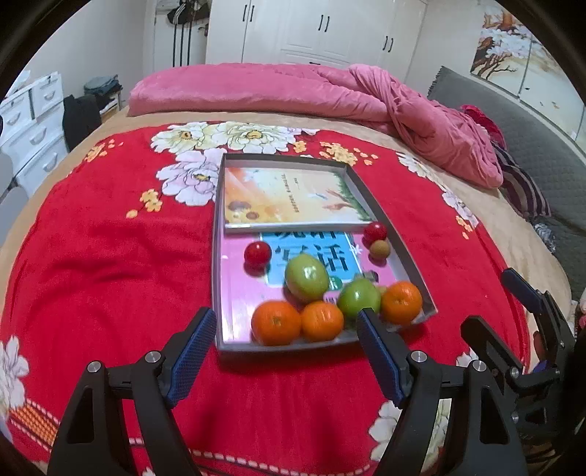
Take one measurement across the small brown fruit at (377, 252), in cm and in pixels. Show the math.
Physical size ≈ 2.9 cm
Endpoints: (371, 259), (388, 243)
Apparent size = sqrt((388 - 371)^2 + (259 - 243)^2) = 23 px
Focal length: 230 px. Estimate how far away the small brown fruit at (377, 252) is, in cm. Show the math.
Depth = focal length * physical size / apparent size = 230 * 2.9 / 23 = 29.0 cm
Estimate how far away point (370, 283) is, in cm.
20.7
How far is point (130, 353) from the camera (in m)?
0.150
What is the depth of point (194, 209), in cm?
27.5
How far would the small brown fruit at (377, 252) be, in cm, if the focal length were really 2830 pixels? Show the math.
Depth = focal length * physical size / apparent size = 2830 * 2.9 / 23 = 356.8 cm
